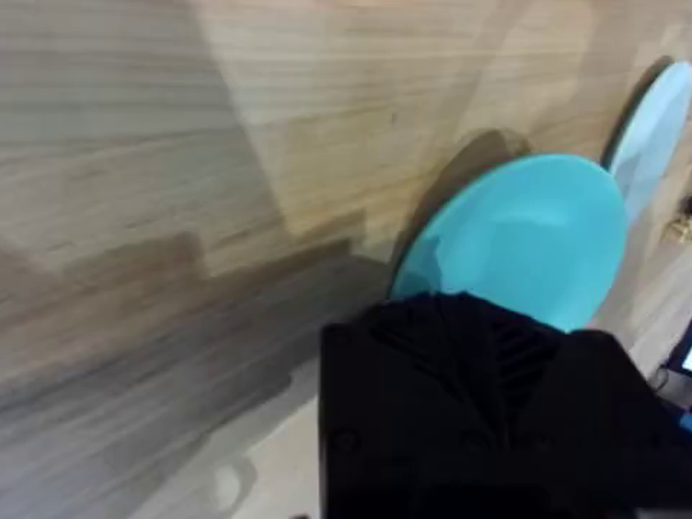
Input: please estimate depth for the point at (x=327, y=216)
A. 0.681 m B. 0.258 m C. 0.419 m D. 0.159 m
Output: D. 0.159 m
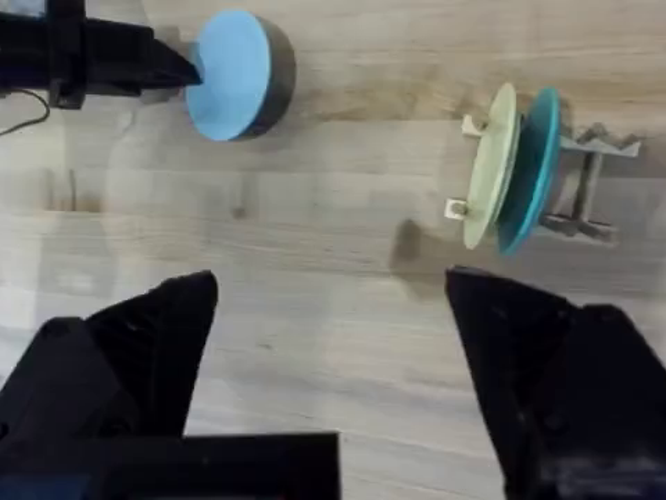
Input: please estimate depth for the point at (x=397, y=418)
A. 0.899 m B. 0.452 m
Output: B. 0.452 m
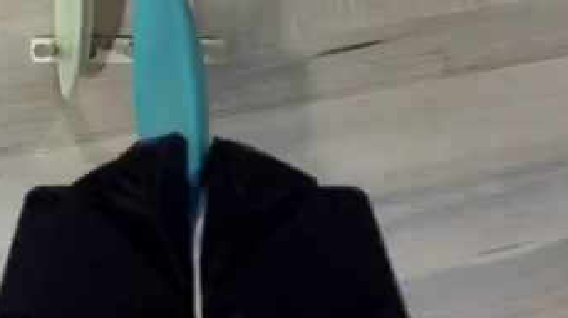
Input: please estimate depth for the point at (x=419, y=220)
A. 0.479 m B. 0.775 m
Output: A. 0.479 m
